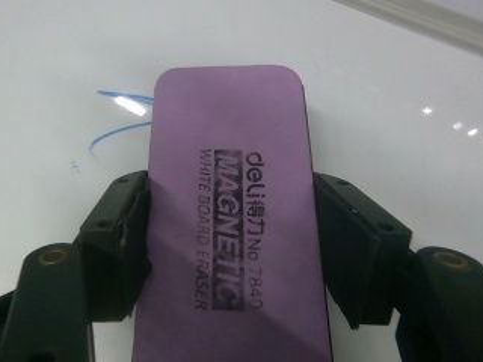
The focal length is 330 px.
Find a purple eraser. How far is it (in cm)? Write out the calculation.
Pixel: (233, 306)
Edge pixels: (151, 214), (314, 214)
Span in pixels = 314 - 151 = 163 px
True span ≈ 4.2 cm
Depth = focal length * true span / span in pixels = 330 * 4.2 / 163 = 8.5 cm
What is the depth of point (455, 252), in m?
0.065
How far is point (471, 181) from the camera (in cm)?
12.3
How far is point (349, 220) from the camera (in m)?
0.071
